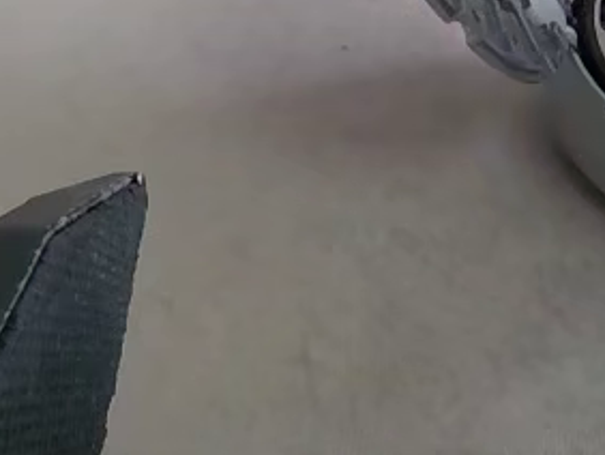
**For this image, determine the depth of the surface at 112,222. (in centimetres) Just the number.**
9.2

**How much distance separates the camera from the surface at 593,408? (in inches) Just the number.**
6.7

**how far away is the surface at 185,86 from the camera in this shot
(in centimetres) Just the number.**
22.6

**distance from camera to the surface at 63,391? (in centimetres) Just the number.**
7.8

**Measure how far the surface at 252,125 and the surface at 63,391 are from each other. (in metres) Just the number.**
0.147

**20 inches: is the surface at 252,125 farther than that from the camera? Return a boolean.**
False

